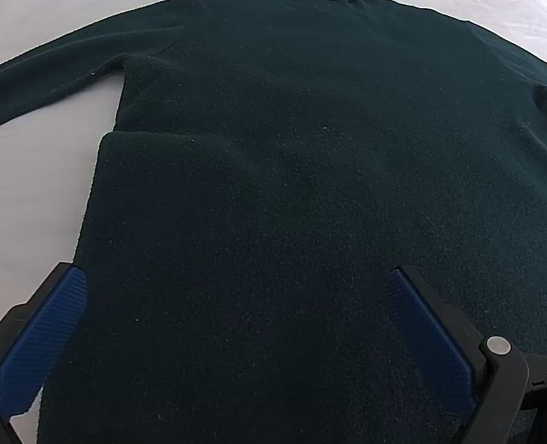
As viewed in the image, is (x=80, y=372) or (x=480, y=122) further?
(x=480, y=122)

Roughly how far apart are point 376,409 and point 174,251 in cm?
15.9

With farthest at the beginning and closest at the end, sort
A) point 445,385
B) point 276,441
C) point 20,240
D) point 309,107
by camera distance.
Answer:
1. point 309,107
2. point 20,240
3. point 276,441
4. point 445,385

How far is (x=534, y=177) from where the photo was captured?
29.8 cm

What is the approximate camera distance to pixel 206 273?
0.735ft

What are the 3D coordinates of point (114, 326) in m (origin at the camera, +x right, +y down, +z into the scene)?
(-0.093, 0.066, 0.198)

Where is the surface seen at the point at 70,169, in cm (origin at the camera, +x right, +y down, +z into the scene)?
(-16.7, -3.9, 26.4)

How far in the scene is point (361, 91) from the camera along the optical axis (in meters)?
0.335

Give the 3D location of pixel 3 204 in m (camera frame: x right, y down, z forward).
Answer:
(-0.219, -0.006, 0.239)

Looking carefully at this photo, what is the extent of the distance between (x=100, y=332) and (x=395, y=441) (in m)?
0.183

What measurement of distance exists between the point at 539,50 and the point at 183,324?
2.308ft

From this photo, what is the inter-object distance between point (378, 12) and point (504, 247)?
372 mm

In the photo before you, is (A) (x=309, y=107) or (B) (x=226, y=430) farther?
(A) (x=309, y=107)

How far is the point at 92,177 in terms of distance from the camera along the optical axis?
26.2 cm

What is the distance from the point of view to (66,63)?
333mm

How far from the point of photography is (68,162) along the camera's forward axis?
0.268m

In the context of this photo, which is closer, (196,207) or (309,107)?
(196,207)

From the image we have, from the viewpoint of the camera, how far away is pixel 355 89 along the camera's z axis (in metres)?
0.335

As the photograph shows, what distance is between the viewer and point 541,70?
434mm

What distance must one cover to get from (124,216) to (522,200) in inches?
13.29

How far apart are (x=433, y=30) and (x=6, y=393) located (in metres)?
0.553

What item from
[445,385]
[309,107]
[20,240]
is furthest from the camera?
[309,107]

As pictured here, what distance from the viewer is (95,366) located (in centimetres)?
18.3
